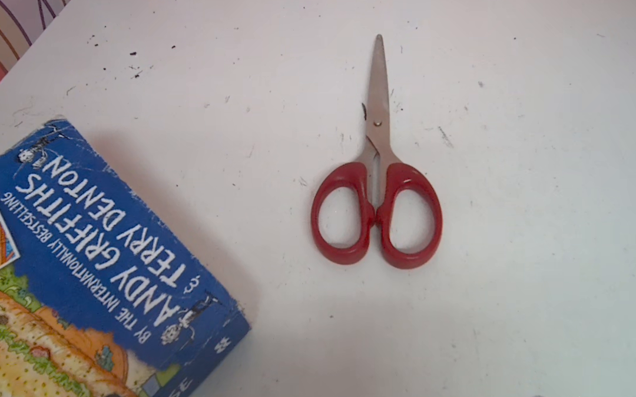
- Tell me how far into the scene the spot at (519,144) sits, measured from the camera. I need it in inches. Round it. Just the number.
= 9
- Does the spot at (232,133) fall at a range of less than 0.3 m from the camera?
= Yes
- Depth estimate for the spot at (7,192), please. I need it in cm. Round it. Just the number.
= 17
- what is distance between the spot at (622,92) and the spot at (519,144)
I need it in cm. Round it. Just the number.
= 8
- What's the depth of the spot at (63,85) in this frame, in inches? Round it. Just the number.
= 11
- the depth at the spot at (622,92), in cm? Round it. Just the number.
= 24
